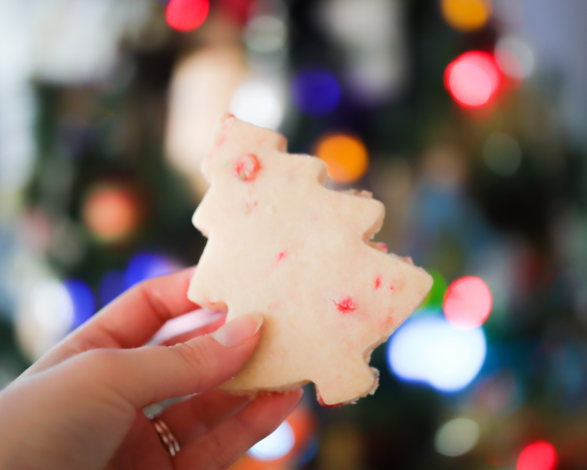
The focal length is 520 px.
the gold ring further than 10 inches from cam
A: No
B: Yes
A
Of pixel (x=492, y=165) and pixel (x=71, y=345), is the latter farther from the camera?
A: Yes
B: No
B
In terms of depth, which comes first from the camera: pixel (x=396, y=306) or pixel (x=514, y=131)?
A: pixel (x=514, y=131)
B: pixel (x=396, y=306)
B
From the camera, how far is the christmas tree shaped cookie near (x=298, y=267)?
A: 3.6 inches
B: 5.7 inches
B
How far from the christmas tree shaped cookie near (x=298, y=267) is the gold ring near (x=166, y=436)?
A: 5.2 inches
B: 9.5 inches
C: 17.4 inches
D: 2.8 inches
D
